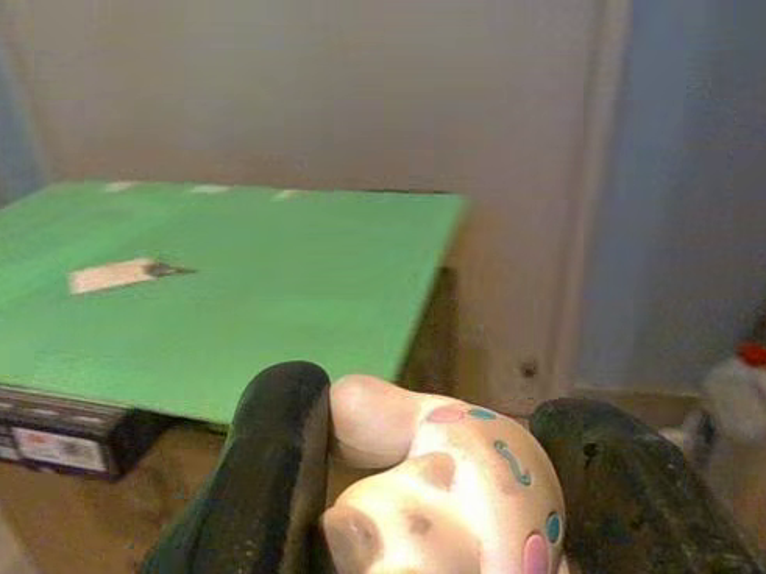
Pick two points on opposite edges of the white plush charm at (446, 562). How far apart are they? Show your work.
Actual size ≈ 3.3 cm
Edge pixels: (323, 554), (570, 571)
Apparent size = √((570 − 323)² + (571 − 554)²) = 248 px
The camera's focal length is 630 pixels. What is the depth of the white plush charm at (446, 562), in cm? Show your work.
Depth = focal length × actual size / apparent size = 630 × 3.3 / 248 = 8.4 cm
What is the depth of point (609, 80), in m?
0.837
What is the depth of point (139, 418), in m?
0.475
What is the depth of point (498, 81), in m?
0.868
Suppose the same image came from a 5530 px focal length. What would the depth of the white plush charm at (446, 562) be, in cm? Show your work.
Depth = focal length × actual size / apparent size = 5530 × 3.3 / 248 = 73.6 cm
